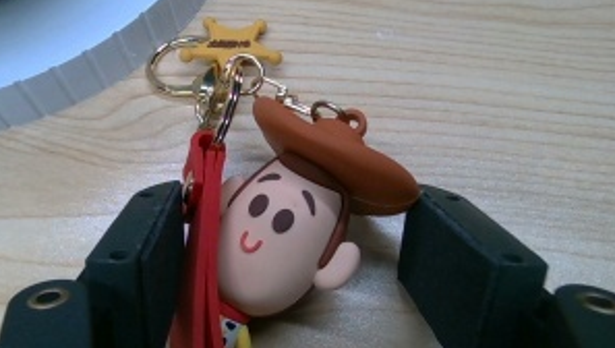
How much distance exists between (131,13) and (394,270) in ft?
0.338

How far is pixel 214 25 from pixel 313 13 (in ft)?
0.108

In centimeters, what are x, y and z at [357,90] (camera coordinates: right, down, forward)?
(1.4, -2.5, 13.7)

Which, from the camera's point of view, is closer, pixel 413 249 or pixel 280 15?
pixel 413 249

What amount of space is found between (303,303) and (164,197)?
43 mm

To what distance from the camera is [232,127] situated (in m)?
0.129

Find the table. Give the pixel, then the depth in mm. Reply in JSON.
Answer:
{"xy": [545, 79], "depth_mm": 141}

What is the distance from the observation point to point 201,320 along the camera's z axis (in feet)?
0.242

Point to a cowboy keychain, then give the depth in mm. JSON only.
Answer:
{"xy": [286, 239], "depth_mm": 79}

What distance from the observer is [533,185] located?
0.406 feet

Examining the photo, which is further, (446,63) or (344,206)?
(446,63)

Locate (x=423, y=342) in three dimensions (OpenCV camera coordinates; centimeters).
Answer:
(2.6, 3.8, 10.2)

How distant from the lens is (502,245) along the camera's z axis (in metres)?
0.072

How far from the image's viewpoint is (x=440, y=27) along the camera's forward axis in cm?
15.1

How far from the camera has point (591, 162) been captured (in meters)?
0.128

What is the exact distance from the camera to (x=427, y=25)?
15.1 cm

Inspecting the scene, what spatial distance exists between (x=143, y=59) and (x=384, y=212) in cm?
9.2

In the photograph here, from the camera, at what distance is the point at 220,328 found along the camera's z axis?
0.243 ft

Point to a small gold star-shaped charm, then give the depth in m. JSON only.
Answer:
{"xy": [222, 44], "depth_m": 0.139}

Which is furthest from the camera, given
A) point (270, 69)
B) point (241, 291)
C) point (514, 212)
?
point (270, 69)
